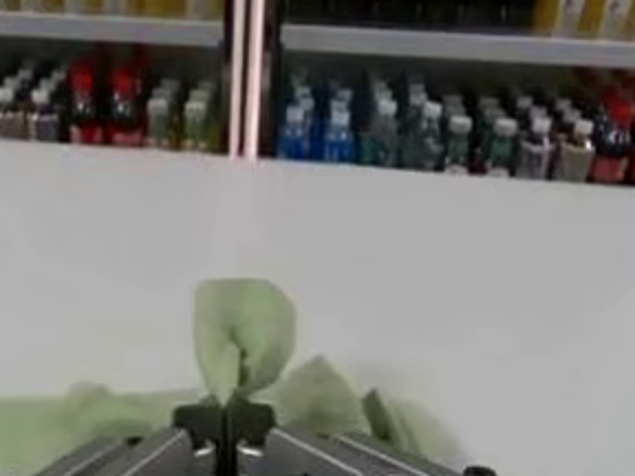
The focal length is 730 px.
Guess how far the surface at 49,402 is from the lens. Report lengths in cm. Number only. 27.6
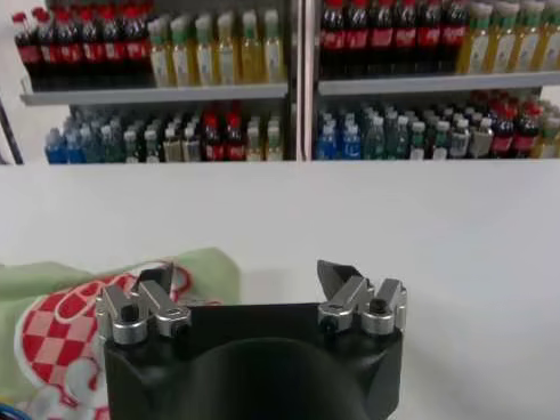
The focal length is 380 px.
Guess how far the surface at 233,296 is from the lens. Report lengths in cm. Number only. 26.6
